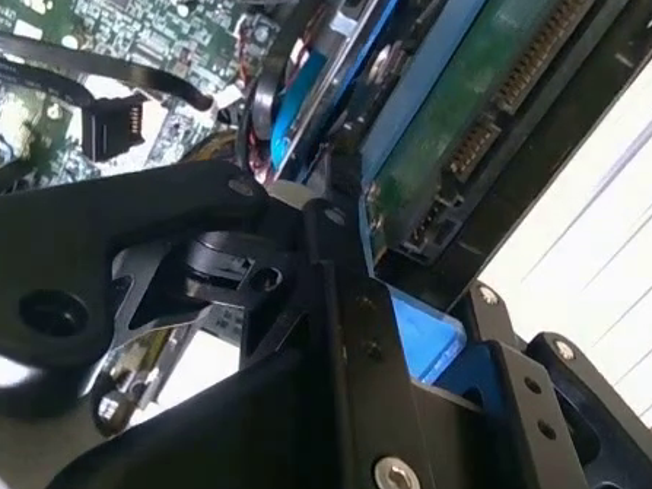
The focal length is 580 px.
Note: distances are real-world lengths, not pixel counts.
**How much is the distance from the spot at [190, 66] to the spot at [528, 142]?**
About 245 millimeters

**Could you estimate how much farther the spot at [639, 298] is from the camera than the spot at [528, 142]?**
About 279 millimeters

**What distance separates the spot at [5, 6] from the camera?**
About 304 millimeters

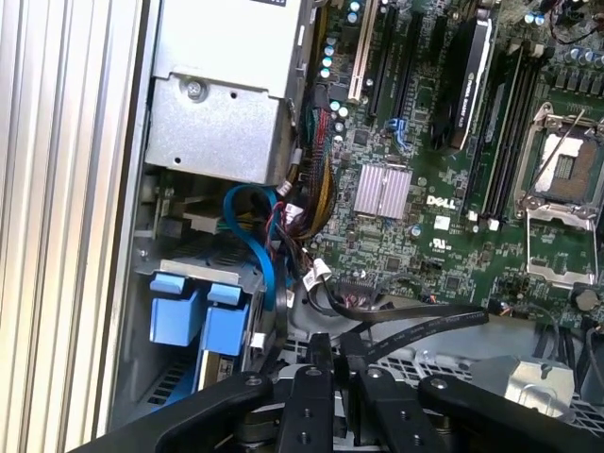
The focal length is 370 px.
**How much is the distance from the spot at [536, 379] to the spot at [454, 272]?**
About 105 millimeters

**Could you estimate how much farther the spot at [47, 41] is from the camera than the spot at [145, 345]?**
About 90 millimeters

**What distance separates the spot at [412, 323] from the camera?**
About 356 millimeters

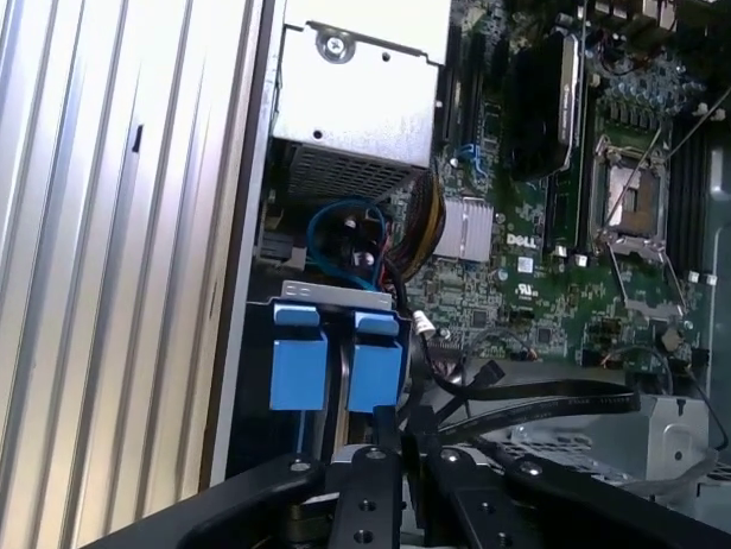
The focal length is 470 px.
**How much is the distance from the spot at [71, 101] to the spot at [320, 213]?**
About 194 millimeters

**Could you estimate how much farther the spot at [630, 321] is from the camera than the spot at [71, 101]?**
About 89 millimeters

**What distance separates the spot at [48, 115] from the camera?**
About 295 millimeters

